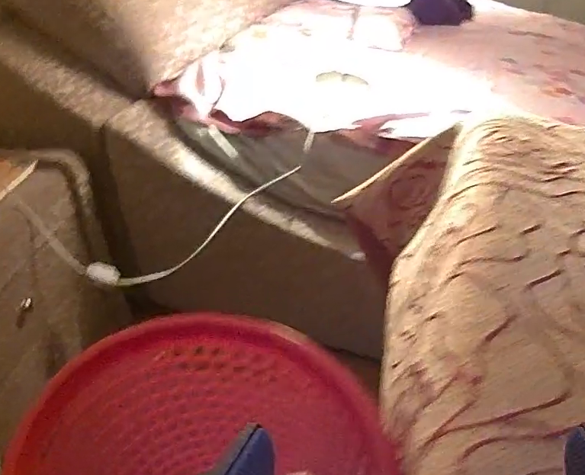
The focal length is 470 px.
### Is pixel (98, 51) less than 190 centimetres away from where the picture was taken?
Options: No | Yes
Yes

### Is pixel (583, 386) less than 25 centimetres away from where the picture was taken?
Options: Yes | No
Yes

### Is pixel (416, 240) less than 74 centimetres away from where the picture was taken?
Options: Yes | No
Yes

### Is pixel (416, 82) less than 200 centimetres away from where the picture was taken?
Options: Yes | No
Yes

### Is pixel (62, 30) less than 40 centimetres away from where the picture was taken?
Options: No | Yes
No

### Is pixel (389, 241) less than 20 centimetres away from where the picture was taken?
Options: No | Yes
No

